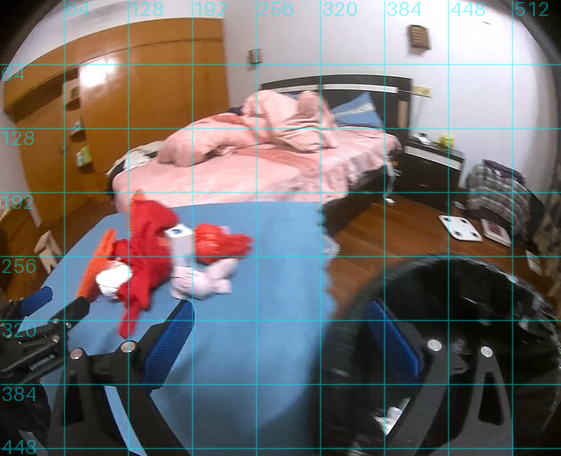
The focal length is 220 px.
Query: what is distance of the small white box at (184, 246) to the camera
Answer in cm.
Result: 26.2
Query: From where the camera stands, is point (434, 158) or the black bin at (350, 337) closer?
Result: black bin at (350, 337)
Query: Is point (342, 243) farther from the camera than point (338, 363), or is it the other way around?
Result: point (342, 243)
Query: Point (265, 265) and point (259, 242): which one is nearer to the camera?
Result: point (265, 265)
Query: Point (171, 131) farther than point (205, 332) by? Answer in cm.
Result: 239.4
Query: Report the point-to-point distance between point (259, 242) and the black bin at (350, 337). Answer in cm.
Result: 20.2
